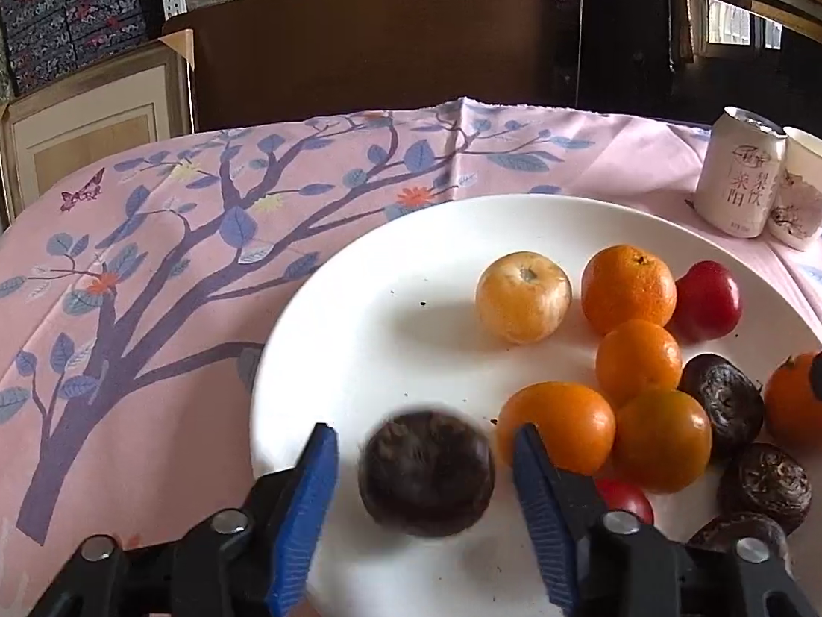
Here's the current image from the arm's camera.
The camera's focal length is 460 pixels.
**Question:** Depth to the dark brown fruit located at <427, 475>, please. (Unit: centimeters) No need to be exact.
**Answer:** 11 cm.

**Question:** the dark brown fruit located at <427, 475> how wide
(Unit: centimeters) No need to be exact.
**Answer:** 4 cm.

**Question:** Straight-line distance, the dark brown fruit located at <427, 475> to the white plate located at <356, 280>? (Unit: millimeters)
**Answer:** 119 mm.

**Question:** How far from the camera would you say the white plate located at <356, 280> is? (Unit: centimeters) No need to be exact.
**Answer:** 21 cm.

